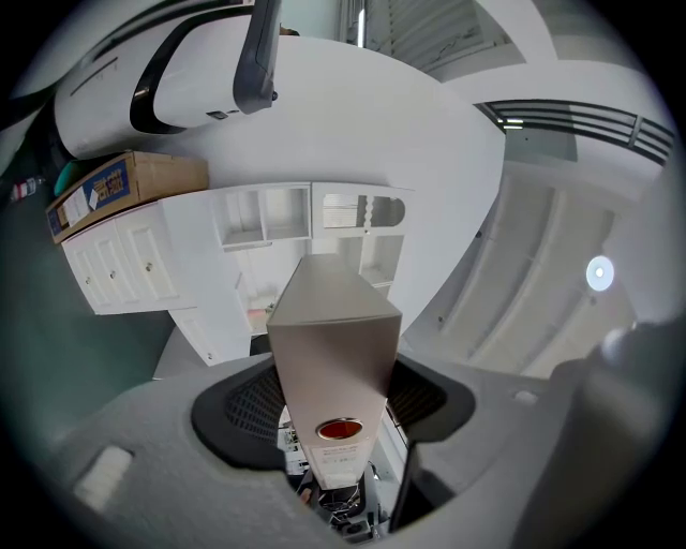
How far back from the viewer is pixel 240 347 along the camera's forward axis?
88.4 centimetres

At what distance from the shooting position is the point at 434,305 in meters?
5.33

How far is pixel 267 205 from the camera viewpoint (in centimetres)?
93.8

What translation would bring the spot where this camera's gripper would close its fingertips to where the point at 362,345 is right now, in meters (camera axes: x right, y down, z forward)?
(0.002, -0.021, -0.041)

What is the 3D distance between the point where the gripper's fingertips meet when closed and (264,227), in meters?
0.85

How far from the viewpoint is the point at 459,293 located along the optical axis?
4591mm

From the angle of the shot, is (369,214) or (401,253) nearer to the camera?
(369,214)

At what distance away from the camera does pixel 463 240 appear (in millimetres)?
1730

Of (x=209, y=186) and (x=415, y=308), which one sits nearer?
(x=209, y=186)

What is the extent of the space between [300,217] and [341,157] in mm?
475

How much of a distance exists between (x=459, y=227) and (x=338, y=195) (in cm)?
157.1

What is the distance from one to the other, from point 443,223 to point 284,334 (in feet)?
6.06

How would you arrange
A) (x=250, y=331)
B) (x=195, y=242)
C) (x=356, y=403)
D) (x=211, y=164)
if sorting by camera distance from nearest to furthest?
(x=356, y=403) → (x=195, y=242) → (x=211, y=164) → (x=250, y=331)

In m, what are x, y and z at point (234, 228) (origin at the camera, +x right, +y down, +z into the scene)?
(-0.698, -0.291, 0.938)

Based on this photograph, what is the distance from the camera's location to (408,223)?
1.03m

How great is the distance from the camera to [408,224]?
1040mm

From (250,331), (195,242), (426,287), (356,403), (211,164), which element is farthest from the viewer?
(426,287)

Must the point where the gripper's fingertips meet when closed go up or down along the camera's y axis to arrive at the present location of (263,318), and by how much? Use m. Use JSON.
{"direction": "down", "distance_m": 0.329}

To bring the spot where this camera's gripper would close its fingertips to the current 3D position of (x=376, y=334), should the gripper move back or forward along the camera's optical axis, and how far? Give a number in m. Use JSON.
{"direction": "back", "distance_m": 0.042}

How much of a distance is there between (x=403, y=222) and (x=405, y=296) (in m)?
1.10

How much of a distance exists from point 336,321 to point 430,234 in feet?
5.65

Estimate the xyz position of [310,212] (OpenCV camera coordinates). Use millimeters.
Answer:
(-158, -317, 816)

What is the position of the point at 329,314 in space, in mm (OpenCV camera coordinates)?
(-5, 18, 70)

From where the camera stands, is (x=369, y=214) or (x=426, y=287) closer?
(x=369, y=214)

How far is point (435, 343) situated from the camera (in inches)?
196.34

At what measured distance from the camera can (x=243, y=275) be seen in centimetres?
111.4

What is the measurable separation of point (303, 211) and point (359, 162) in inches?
19.70
